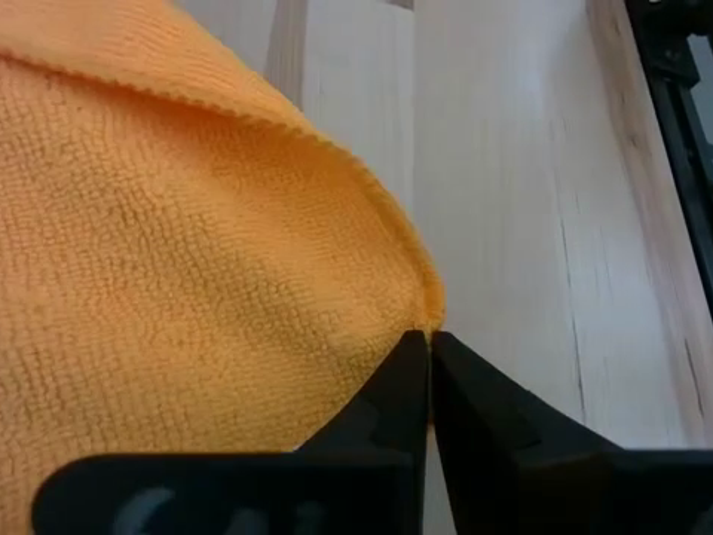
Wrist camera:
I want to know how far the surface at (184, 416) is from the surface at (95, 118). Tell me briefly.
About 2.6 in.
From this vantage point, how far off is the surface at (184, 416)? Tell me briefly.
Estimated at 3.7 in.
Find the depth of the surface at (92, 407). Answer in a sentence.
The depth is 3.6 in.
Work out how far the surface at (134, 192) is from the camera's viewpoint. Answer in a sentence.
It's about 4.0 in away.
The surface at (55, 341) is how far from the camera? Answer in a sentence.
Its depth is about 3.6 in.
